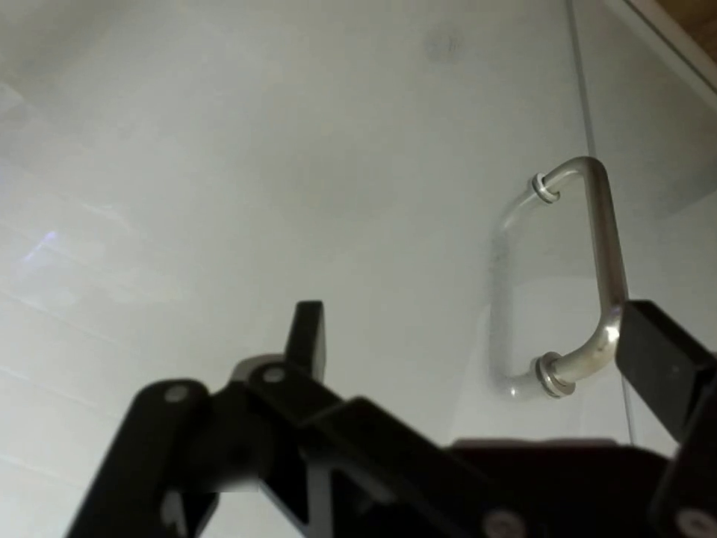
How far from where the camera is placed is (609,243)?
38.9 centimetres

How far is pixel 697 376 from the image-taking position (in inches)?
4.84

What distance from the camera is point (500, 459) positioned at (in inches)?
3.68

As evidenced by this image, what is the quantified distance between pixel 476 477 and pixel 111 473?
0.057 meters

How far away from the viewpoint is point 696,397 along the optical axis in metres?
0.124

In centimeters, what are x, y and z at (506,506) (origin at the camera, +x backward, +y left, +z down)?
(-7.2, -2.0, 3.2)

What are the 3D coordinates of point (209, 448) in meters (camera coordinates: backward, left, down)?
(-0.112, 0.030, 0.037)

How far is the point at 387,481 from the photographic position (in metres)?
0.080

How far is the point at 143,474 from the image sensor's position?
88 mm

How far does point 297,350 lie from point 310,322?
0.015 metres

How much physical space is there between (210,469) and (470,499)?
0.062 m

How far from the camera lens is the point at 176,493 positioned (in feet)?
0.292

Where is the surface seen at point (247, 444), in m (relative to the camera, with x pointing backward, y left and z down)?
(-0.115, 0.023, 0.037)

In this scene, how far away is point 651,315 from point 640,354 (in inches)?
0.47

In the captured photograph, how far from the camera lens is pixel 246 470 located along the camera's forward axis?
116 millimetres

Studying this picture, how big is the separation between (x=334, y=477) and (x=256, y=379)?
0.096ft

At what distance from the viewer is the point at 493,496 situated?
2.90 inches
